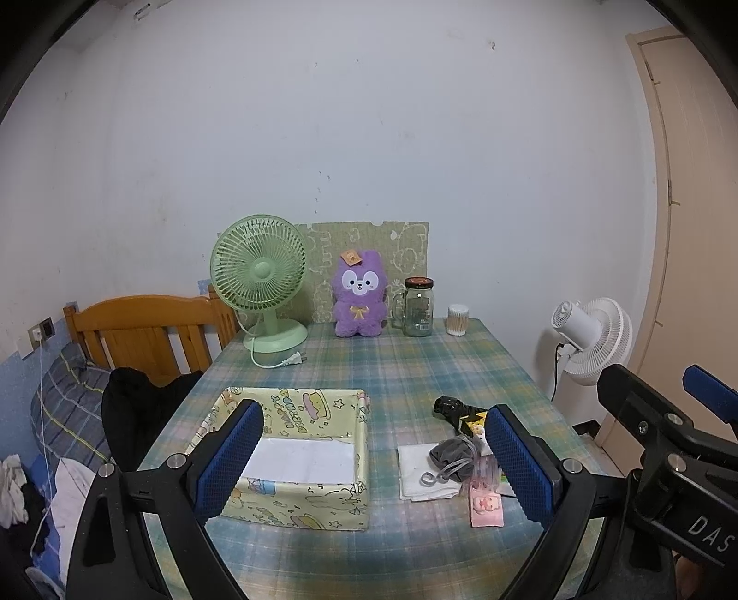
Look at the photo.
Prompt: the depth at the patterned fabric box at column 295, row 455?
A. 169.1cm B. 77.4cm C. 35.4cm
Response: C.

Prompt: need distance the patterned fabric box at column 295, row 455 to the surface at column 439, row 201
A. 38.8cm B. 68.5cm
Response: B.

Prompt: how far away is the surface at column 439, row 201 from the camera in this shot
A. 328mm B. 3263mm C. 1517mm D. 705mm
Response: D.

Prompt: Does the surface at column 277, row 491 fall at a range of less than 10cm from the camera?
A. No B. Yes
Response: A.

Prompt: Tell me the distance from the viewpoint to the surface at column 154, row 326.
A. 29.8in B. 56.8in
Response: A.

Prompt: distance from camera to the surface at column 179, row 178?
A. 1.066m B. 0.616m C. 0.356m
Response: B.

